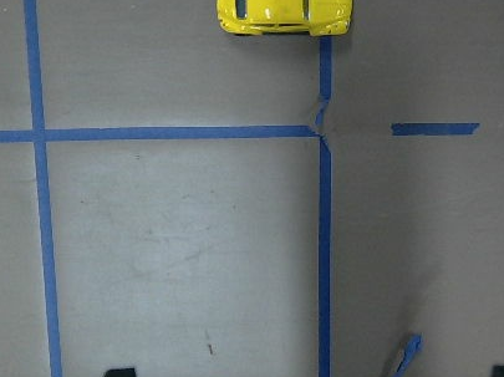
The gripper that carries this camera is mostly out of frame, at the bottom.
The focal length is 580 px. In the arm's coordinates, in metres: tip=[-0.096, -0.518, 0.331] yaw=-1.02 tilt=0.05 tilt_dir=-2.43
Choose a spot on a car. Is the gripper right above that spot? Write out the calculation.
Car: at (256, 4)
Spot straight below the gripper: (283, 172)
Error right in the picture: about -0.021 m
Error up in the picture: about 0.135 m
Picture right, in the arm's axes = (cos(yaw), sin(yaw)) = (cos(-1.02), sin(-1.02)) = (0.523, -0.852)
Picture up, in the arm's axes = (-sin(yaw), cos(yaw)) = (0.852, 0.523)
Move = error right * picture right + error up * picture up = -0.021 * (0.523, -0.852) + 0.135 * (0.852, 0.523) = (0.104, 0.088) m
Target = tip + move = (-0.096, -0.518) + (0.104, 0.088) = (0.008, -0.430) m
Distance to move = sqrt(0.104^2 + 0.088^2) = 0.136 m
Lined up (within 0.02 m)? 0.136 >= 0.02, so no
